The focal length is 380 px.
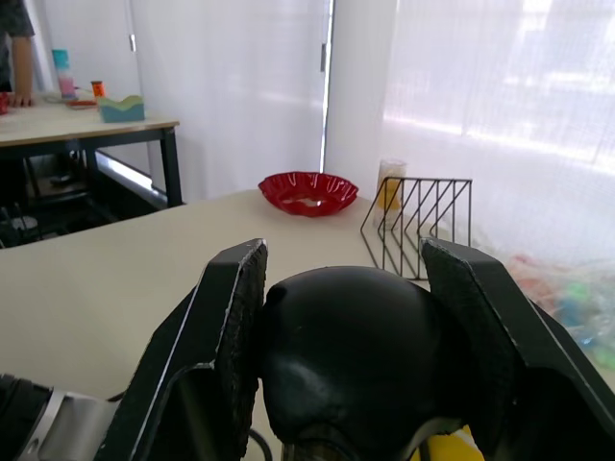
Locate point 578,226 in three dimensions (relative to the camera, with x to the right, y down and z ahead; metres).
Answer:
(0.503, -0.004, 0.685)

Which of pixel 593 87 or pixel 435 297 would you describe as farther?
pixel 593 87

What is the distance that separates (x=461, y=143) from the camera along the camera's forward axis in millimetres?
818

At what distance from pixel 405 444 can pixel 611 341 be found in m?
0.567

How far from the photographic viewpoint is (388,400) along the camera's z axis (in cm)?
6.1

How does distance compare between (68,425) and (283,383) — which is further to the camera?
(68,425)

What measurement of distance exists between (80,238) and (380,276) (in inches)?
32.29

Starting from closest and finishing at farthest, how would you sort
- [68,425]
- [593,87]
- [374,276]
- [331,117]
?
[374,276] < [68,425] < [593,87] < [331,117]

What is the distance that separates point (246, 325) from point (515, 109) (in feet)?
2.666

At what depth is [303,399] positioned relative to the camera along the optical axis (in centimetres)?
6.4

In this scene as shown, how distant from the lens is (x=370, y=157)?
100.9cm

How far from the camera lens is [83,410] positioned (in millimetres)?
292

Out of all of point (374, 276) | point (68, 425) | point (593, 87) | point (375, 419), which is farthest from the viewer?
point (593, 87)

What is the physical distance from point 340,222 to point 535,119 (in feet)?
1.409

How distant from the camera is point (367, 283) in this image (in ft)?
0.265

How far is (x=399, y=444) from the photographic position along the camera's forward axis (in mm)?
60

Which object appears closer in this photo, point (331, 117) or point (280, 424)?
point (280, 424)

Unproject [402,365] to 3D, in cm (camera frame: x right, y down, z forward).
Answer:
(1.6, 2.3, 6.4)

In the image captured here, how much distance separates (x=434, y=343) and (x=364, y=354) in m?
0.014

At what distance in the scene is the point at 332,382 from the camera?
6.3 centimetres

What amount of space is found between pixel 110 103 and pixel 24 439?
1508 millimetres

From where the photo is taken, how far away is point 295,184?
98.9 centimetres

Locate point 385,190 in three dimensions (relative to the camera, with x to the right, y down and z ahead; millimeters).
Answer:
(162, -77, 767)
